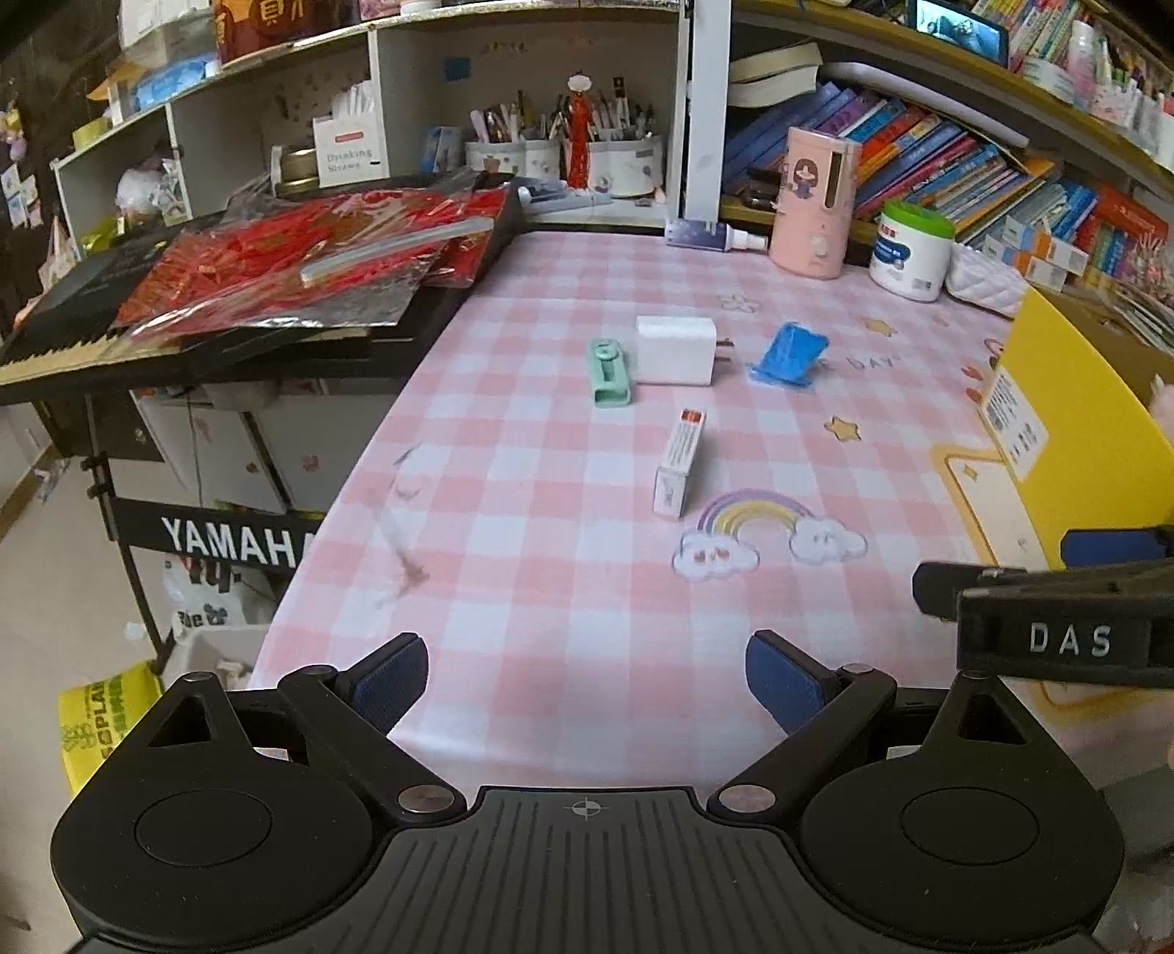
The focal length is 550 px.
> To get the white quilted pouch more centred, should the arm rotate the camera a bit right?
[A] no
[B] yes
B
> Pulled directly away from the camera, would the white quilted pouch lead the way ahead of the white charger?
[A] no
[B] yes
B
> Which half of the picture would contain the white quilted pouch, right or left, after a flip that keeps the top and bottom edges where they are?
[A] right
[B] left
B
> Would the white charger need a longer hook than the white quilted pouch to pull it in to the camera?
[A] yes
[B] no
B
